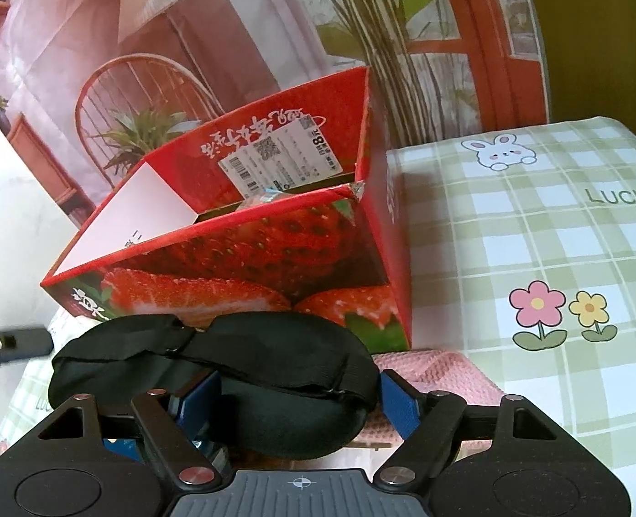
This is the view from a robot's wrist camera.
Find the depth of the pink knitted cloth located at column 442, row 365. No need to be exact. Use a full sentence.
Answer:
In this image, the depth of the pink knitted cloth located at column 442, row 365 is roughly 18 cm.
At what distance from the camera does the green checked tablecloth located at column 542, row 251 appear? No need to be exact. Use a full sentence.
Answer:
The green checked tablecloth located at column 542, row 251 appears at a camera distance of 22 cm.
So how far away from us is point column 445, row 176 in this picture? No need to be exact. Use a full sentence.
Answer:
The z-distance from the camera to point column 445, row 176 is 34 cm.
